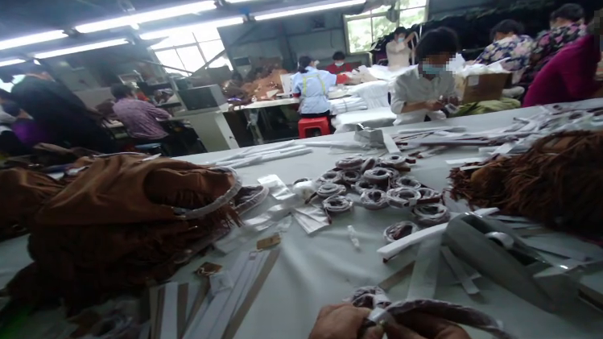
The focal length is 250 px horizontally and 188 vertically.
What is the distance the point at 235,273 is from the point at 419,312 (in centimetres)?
41.5

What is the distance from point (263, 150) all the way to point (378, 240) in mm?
984

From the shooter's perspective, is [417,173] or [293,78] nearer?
[417,173]

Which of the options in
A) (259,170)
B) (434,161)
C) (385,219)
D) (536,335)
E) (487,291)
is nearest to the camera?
(536,335)

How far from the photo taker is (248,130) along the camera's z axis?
350.3 centimetres

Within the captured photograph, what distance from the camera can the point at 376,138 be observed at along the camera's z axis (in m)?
1.191

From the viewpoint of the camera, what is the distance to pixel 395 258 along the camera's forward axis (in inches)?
19.28

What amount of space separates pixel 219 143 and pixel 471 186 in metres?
2.165

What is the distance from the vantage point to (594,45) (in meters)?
1.389

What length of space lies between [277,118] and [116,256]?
15.373 ft

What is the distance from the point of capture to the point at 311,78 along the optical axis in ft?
9.668

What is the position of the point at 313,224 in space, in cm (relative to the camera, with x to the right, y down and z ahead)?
(3.4, 19.7, 64.9)

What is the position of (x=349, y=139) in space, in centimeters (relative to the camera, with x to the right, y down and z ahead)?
(25.2, -20.2, 131.0)

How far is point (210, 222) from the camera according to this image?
683 mm

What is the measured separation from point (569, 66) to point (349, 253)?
75.01 inches

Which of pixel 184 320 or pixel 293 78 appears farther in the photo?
pixel 293 78

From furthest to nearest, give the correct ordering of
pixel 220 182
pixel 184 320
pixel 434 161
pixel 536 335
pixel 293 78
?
pixel 293 78
pixel 434 161
pixel 220 182
pixel 184 320
pixel 536 335

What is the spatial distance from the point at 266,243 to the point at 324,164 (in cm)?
57.1

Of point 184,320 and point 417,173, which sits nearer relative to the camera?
point 184,320

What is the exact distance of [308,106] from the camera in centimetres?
301.9

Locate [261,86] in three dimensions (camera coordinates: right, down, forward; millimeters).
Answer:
(-526, -1489, 3708)

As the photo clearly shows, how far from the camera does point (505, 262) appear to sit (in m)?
0.383

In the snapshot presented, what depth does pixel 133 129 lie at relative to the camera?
3.102m
